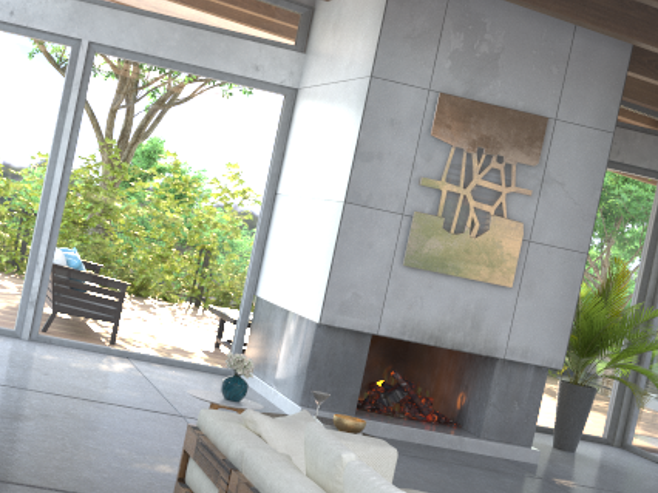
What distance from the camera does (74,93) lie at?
38.9 feet

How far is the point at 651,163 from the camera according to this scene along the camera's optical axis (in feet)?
44.1

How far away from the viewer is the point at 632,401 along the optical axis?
1353cm

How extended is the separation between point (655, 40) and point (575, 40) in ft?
2.30

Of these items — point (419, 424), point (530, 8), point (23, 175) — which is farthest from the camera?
point (23, 175)

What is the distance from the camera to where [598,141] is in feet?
36.0

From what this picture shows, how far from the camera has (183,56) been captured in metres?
12.1

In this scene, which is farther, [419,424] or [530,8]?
[419,424]

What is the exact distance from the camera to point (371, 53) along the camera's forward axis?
34.5 feet

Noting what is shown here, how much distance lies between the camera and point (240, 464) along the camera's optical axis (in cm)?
567

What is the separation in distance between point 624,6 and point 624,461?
14.1 ft

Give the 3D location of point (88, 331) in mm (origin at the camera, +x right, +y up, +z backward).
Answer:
(-2144, -759, -12093)

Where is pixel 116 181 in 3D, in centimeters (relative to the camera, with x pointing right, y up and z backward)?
(-189, 58, -1207)

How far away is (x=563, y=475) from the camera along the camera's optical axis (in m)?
10.7

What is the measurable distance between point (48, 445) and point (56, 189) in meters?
4.81

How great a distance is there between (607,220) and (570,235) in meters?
2.58

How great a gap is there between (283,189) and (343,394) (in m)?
2.34

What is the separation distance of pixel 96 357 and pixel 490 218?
358 centimetres

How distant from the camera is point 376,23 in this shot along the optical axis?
34.6 ft

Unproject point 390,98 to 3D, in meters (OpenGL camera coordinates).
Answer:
(0.45, 1.12, -10.48)

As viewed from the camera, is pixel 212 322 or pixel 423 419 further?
pixel 212 322

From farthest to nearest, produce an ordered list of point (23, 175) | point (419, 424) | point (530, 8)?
1. point (23, 175)
2. point (419, 424)
3. point (530, 8)
